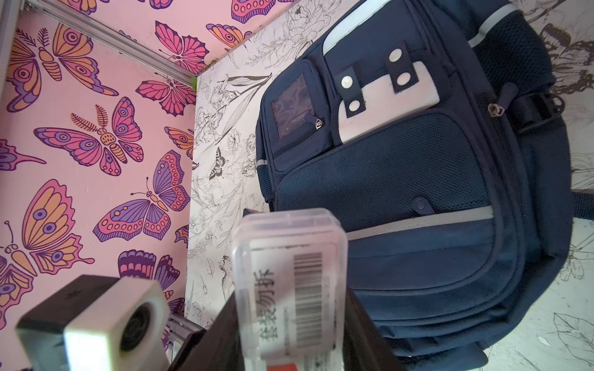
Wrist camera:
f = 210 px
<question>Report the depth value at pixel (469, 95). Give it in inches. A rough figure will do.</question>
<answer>It's about 8 inches away.</answer>
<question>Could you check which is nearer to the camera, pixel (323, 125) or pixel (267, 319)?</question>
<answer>Pixel (267, 319).</answer>
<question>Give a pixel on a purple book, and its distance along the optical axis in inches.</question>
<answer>I can't see the purple book here.</answer>
